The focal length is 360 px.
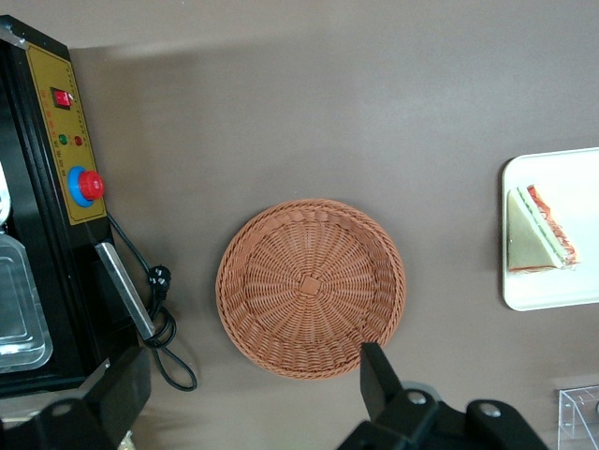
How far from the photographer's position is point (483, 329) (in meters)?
0.637

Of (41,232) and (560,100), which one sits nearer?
(41,232)

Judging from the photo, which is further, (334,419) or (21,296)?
(334,419)

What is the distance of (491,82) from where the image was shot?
560 millimetres

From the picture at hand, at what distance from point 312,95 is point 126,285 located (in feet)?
1.275

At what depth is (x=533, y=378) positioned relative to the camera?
65.6 cm

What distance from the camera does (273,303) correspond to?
60.7 centimetres

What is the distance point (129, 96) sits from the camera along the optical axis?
1.805 feet

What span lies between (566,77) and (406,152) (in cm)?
27.1

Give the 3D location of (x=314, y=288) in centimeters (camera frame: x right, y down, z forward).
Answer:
(2.0, 9.7, 60.2)

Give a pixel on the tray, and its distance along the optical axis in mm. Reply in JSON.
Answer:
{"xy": [551, 287], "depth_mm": 622}

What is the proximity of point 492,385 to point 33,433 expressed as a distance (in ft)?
2.420

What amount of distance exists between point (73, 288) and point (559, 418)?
33.20 inches

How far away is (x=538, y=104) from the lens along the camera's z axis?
1.865 ft

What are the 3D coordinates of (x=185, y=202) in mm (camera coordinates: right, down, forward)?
(-187, -45, 582)

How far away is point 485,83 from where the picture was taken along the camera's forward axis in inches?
22.07

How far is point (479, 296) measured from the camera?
626 mm
